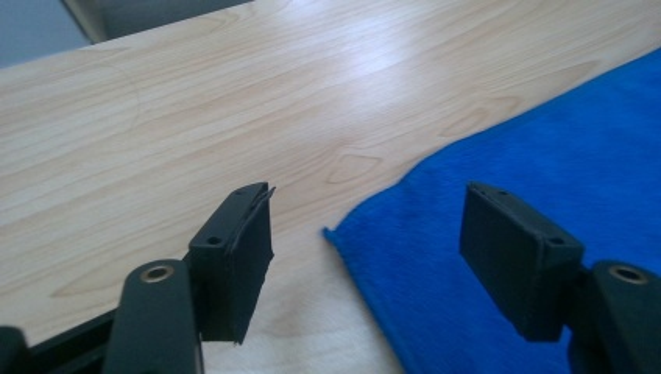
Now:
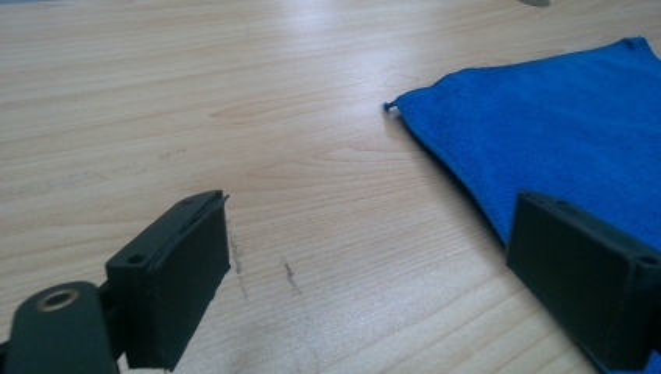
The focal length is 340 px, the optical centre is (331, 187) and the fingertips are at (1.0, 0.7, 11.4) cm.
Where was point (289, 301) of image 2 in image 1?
out of view
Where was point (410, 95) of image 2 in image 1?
[360, 214]
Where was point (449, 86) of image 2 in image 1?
[422, 185]
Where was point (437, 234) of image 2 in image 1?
out of view
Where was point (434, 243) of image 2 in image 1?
out of view
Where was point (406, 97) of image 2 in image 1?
[351, 222]
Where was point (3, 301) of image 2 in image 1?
out of view
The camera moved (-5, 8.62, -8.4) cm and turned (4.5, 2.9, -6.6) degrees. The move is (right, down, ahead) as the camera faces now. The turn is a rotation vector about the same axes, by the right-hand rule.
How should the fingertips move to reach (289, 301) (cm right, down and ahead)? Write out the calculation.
In image 1: out of view, so can't triangulate
Depth by eye ≈ 14.6 cm
Right of the camera = (x - centre x) · depth / focal length = (289 - 331) · 14.6 / 340 = -1.8 cm
Down from the camera = (y - centre y) · depth / focal length = (301 - 187) · 14.6 / 340 = 4.9 cm
From the fingertips = (right, down, depth) - fingertips = (-1.8, 4.9, 14.6) - (1.0, 0.7, 11.4) = (-2.8, 4.2, 3.2) cm
Between the fingers? no
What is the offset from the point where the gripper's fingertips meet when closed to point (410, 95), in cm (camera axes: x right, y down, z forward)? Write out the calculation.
In image 1: (360, 214)
Lens distortion: small
With the camera's turn undone = (360, 214) rotated by (-4.5, -2.9, 6.6) degrees = (338, 243)
Parallax in y = 243 - 95 = 148 px
Pixels from centre = 243 - 187 = 56 px
Depth = (focal length · move down - pixels from centre · move ahead) / parallax = (340 · 8.62 - 56 · (-8.4)) / 148 = (2930.8 - (-470.4)) / 148 = 3401.2 / 148 = 23.0 cm
Right of the camera = (x - centre x) · depth / focal length = (410 - 331) · 23.0 / 340 = 5.3 cm
Down from the camera = (y - centre y) · depth / focal length = (95 - 187) · 23.0 / 340 = -6.2 cm
From the fingertips = (right, down, depth) - fingertips = (5.3, -6.2, 23.0) - (1.0, 0.7, 11.4) = (4.3, -6.9, 11.6) cm
Between the fingers? no
